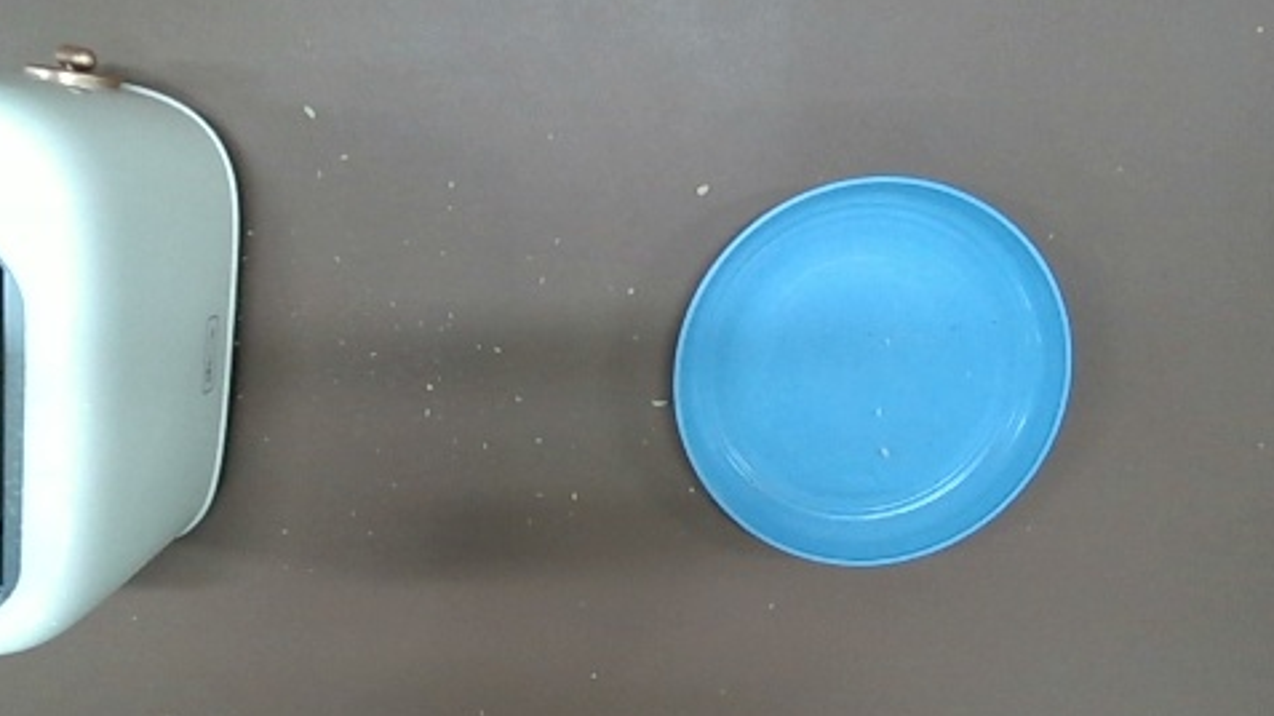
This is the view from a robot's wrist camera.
how wide would u say the empty blue plate located at x=874, y=370 is
(Unit: meters) Answer in a sentence.
Answer: To fit around the empty blue plate located at x=874, y=370, the fingers should spread 0.20 meters.
How far away does the white toaster located at x=97, y=343 sit from the point where this was shot in meters? Answer in a sentence.
Answer: The camera sees the white toaster located at x=97, y=343 at a depth of 0.38 meters.
camera to the empty blue plate located at x=874, y=370 distance pls
(Unit: meters) Answer in a sentence.
Answer: The estimated depth of the empty blue plate located at x=874, y=370 from the camera is 0.53 meters.
